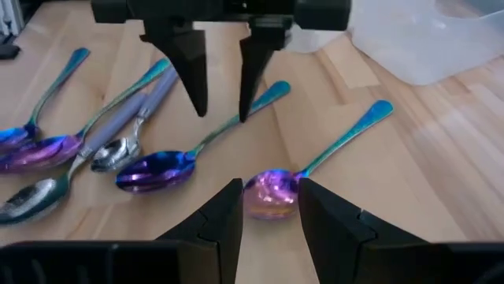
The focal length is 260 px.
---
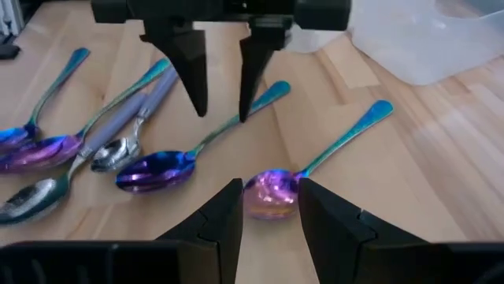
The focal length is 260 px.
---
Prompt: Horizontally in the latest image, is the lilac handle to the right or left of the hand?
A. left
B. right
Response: A

